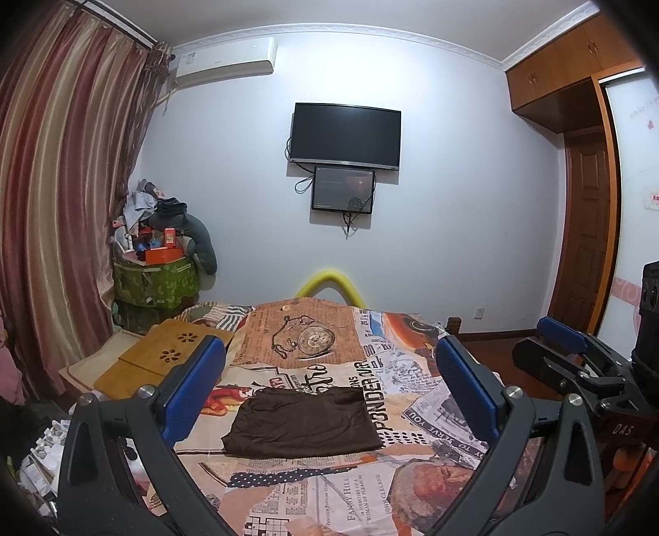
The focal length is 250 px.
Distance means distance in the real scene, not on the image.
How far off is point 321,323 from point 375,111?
4.647 ft

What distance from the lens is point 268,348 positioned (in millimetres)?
793

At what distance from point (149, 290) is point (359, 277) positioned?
1.450 meters

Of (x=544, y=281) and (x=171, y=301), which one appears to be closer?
(x=171, y=301)

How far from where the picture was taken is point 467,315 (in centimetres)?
185.8

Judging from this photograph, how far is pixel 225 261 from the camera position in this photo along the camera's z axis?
1.765 meters

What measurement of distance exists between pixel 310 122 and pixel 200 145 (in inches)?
33.97

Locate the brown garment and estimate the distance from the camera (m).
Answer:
[303,421], 0.420 m

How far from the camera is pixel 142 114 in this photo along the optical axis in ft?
4.407

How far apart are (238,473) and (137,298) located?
156.6cm

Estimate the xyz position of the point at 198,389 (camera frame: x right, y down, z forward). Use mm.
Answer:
(-56, 52, 88)

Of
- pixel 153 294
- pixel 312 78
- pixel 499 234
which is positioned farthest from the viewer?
pixel 499 234

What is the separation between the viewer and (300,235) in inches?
68.05

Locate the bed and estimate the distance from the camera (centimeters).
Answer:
[428, 416], 45.2 centimeters

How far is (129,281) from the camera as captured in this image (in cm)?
131.7

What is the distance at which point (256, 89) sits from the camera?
150.8 cm

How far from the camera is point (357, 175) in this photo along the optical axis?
1.562m

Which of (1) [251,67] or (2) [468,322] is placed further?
(2) [468,322]

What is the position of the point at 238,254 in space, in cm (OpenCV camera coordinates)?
(-66.4, -9.1, 175.5)
